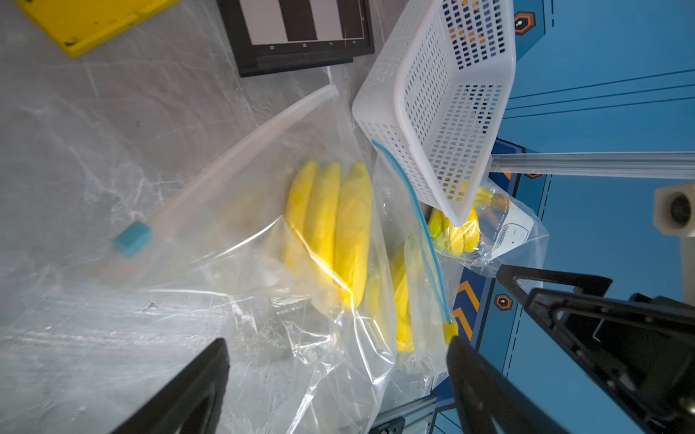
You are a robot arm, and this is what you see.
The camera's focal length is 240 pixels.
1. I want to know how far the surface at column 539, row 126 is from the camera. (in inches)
26.0 in
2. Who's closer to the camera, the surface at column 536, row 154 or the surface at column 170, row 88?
the surface at column 170, row 88
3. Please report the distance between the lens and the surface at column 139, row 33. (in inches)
6.9 in
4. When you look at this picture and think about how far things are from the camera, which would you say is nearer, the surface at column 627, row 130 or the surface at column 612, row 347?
the surface at column 612, row 347
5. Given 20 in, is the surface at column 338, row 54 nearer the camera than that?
yes
